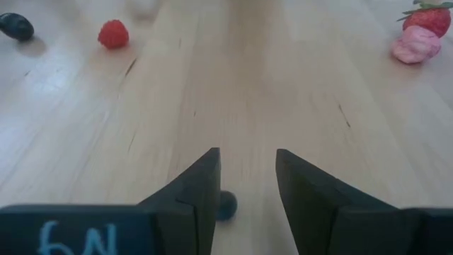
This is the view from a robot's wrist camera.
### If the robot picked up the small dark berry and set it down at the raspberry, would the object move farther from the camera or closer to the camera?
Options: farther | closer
farther

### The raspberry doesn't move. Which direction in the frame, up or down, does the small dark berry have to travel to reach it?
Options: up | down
up

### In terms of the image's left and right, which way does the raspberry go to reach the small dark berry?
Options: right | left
right

